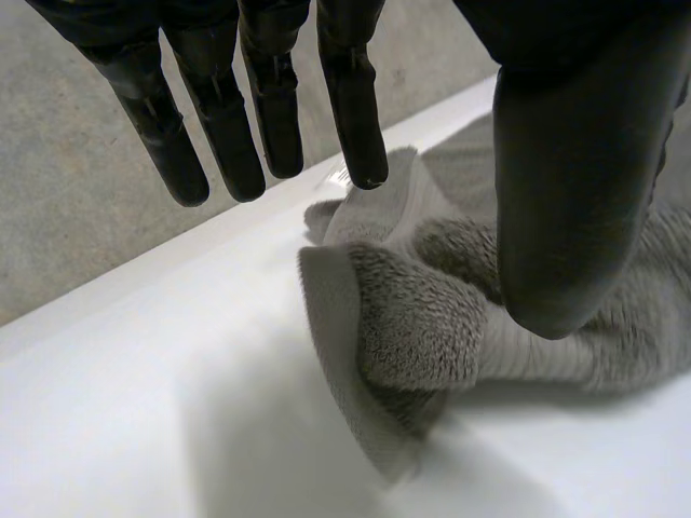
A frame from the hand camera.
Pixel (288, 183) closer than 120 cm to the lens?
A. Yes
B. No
A
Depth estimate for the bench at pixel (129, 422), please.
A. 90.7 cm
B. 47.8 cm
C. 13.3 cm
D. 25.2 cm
D
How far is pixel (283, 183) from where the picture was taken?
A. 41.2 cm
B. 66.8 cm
B
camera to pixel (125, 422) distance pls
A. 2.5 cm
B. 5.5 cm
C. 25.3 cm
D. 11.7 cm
C
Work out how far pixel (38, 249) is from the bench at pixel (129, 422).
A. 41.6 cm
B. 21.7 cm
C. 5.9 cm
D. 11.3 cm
A
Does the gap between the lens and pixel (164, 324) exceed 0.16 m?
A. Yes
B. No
A
